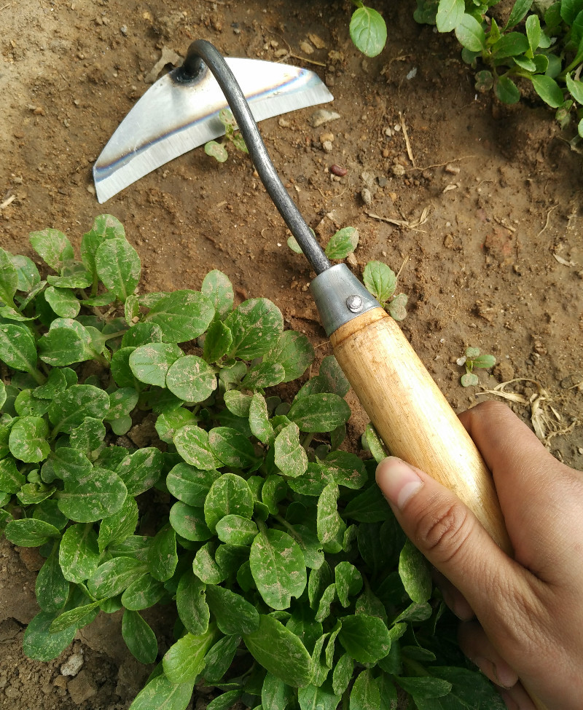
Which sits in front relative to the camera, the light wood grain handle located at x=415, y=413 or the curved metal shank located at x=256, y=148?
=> the light wood grain handle
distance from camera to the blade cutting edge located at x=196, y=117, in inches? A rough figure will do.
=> 17 in
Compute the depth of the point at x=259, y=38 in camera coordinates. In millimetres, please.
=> 462 mm
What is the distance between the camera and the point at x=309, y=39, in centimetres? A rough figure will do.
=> 46 cm
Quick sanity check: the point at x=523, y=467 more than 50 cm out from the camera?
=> nope
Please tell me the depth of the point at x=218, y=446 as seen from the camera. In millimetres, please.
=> 376 mm
